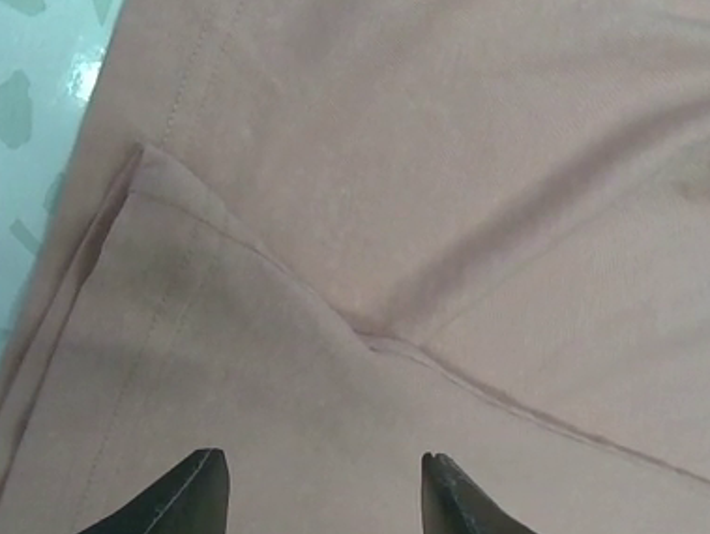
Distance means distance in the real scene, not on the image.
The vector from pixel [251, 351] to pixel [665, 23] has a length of 182 mm.
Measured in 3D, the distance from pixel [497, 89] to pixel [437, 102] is 22 mm.
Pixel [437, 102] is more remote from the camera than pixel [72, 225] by 41 mm.
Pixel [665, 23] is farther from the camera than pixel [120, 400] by 66 mm.
